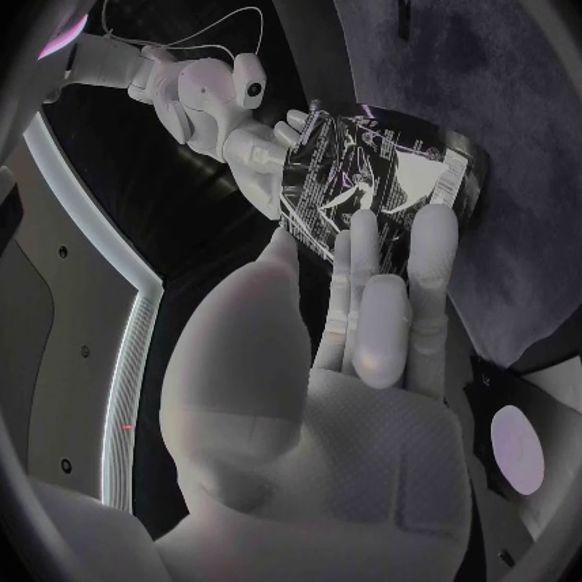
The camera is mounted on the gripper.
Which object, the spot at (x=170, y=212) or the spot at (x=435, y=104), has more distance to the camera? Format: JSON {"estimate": "spot at (x=170, y=212)"}
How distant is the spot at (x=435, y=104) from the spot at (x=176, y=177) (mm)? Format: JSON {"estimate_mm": 1284}
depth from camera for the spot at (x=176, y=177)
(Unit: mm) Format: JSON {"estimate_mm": 952}
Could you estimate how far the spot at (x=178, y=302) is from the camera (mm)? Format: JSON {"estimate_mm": 1185}
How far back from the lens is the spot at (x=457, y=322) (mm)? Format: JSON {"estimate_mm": 163}
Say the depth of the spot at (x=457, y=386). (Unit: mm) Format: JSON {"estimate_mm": 180}
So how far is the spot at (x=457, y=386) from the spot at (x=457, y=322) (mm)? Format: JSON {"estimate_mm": 88}
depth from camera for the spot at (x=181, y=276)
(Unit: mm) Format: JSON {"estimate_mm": 1276}
